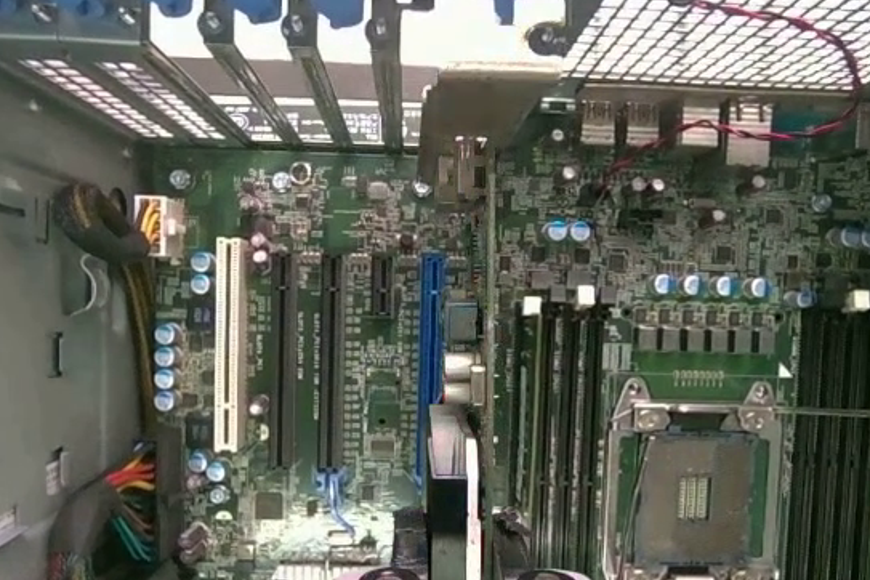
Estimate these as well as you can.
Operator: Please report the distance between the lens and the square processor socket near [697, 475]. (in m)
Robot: ~0.271 meters
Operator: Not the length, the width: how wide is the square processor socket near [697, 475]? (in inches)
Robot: ~1.9 inches
